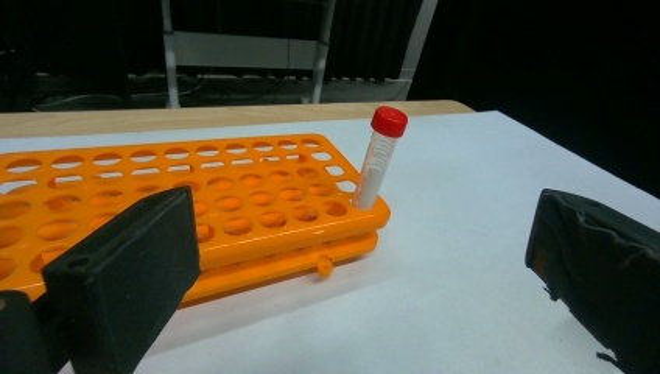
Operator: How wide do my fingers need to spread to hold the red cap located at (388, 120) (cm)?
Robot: About 1.9 centimetres, judging by the image.
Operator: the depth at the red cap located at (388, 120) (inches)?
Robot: The camera is 7.9 inches from the red cap located at (388, 120).
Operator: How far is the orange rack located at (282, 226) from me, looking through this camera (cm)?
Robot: It's 21.7 centimetres away.
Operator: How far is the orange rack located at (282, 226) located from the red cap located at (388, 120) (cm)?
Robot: roughly 9.3 centimetres
